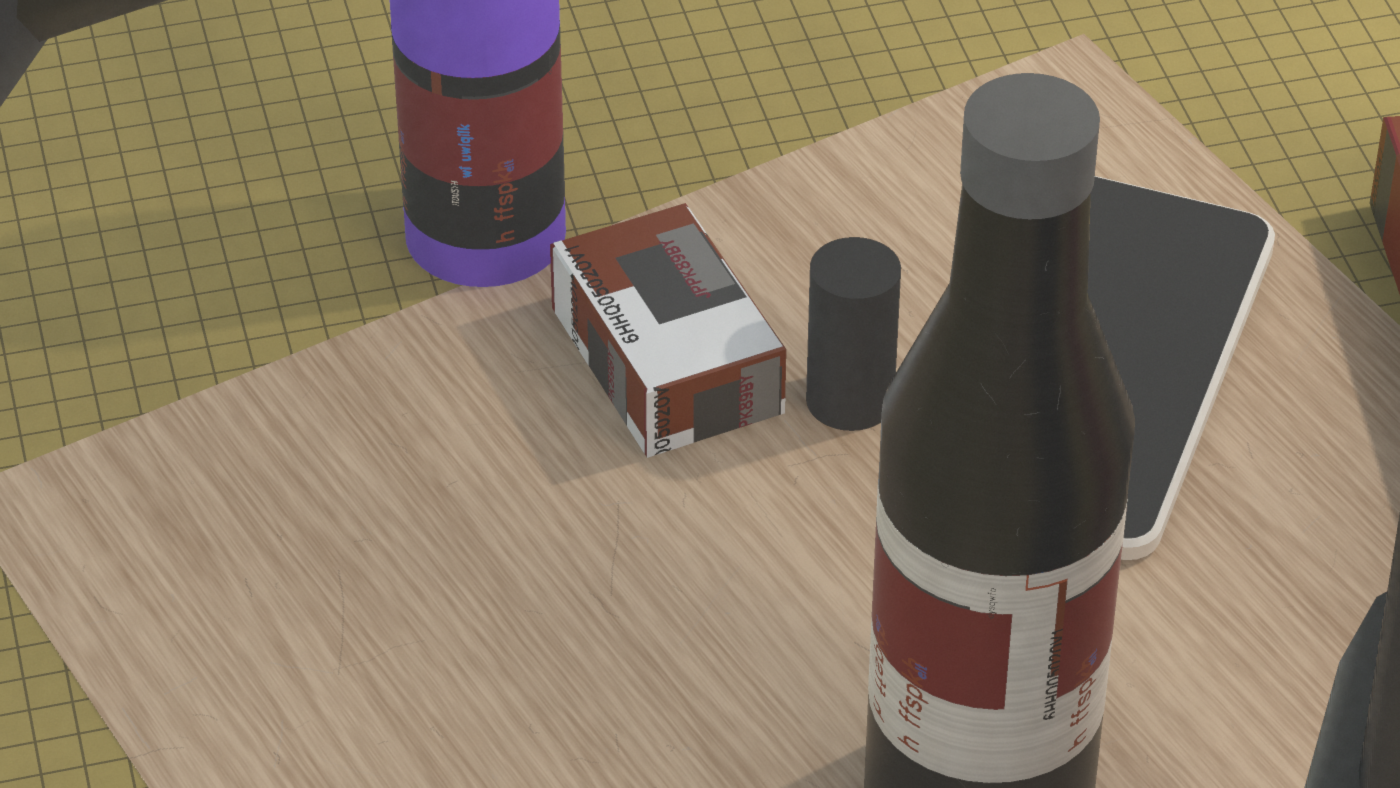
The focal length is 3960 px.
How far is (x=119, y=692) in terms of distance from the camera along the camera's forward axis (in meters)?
1.058

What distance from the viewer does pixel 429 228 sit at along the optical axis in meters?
1.163

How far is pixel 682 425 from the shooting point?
1.118 meters

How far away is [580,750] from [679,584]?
0.214ft

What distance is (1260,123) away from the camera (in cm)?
122.8

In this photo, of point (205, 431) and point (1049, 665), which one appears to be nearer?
point (1049, 665)

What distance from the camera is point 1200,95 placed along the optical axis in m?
1.237

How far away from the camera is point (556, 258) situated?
3.758 ft

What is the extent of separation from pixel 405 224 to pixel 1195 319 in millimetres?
236

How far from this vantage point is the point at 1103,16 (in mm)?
1265

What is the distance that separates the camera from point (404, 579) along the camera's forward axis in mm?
1088

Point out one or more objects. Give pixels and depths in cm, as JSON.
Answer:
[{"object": "bottle", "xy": [1003, 476], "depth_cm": 91.2}, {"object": "box", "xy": [668, 329], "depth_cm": 112.0}]

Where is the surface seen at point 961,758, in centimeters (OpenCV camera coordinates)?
(6.5, 9.0, 97.9)

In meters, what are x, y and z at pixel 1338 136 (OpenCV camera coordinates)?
(0.197, -0.080, 1.223)

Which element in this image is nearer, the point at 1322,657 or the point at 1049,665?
the point at 1049,665

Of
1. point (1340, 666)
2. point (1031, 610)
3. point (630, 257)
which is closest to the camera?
point (1340, 666)

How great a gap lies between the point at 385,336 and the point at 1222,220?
0.252m
